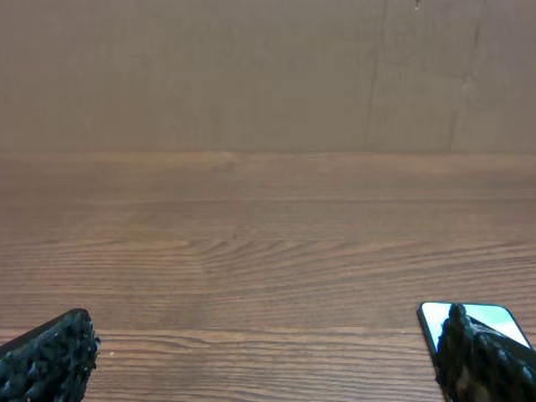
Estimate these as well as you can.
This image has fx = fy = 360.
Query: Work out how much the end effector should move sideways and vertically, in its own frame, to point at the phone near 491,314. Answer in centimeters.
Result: 18.2 right and 14.4 down
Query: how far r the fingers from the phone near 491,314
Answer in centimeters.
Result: 28.1
